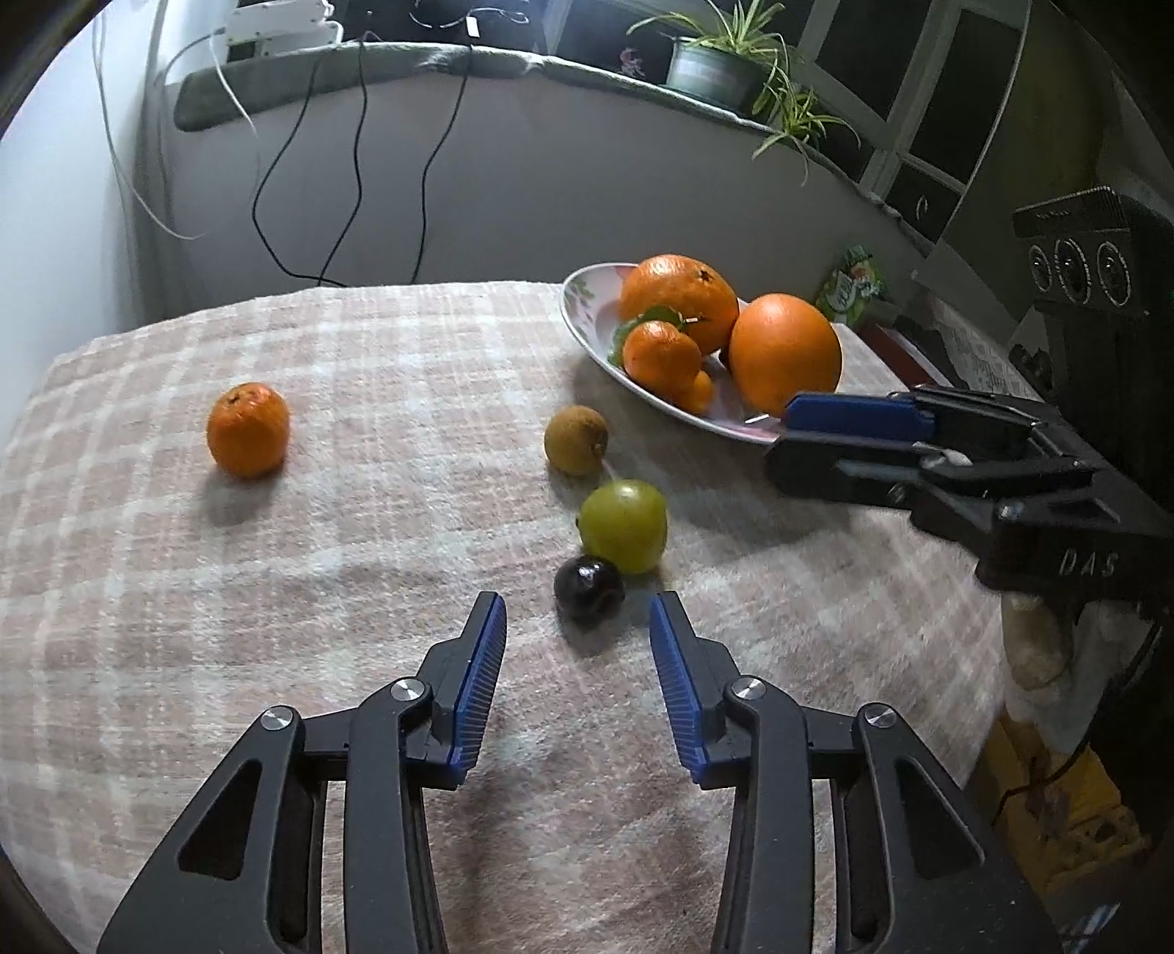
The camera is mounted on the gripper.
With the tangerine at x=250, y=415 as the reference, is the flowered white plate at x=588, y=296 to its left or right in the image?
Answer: right
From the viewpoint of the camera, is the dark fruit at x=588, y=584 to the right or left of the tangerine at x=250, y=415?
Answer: right
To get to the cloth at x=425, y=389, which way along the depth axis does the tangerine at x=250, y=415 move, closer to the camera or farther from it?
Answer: farther
